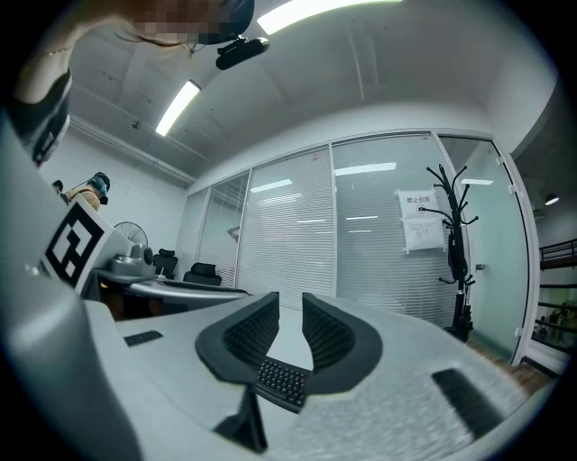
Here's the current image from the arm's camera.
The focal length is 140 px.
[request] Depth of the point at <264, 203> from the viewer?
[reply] 152.3 centimetres.
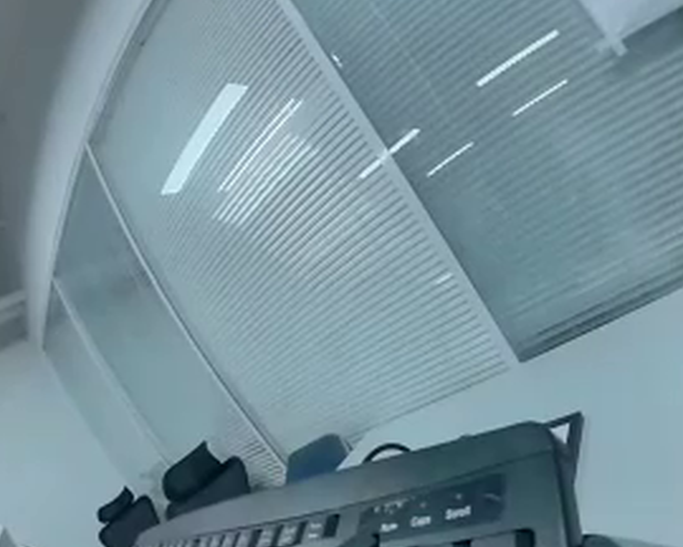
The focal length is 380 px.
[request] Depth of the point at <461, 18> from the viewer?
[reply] 74.1 centimetres.
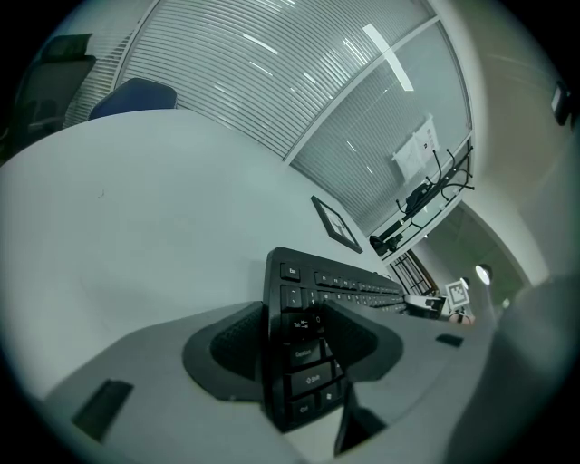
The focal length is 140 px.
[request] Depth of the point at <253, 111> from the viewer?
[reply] 49.0 centimetres.
